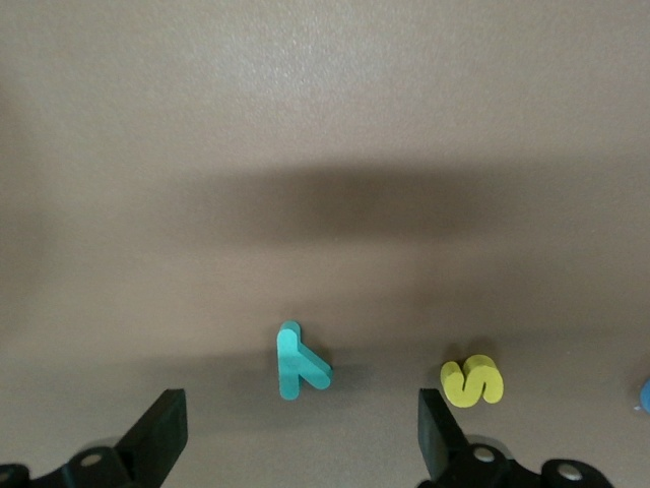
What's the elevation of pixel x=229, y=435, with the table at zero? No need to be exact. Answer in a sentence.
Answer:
Measured up from the table, pixel x=229, y=435 is at 0cm.
